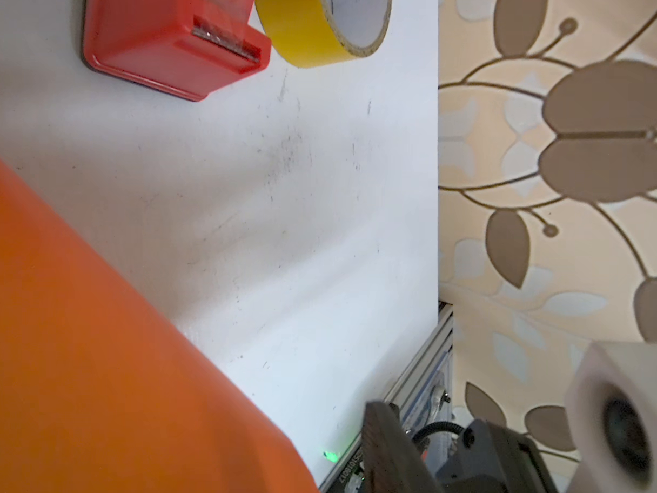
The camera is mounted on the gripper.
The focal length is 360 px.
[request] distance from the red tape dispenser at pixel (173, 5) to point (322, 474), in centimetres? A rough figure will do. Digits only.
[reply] 38
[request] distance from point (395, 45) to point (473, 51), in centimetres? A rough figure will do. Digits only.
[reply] 19
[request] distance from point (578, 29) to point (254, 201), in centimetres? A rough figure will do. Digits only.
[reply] 43
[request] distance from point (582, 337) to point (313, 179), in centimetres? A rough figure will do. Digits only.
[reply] 47
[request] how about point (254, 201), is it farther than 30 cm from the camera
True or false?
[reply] False.
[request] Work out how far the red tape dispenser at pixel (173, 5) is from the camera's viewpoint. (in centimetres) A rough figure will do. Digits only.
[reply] 11
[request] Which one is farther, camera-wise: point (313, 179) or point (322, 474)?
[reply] point (322, 474)
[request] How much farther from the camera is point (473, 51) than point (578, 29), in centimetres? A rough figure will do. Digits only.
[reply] 7
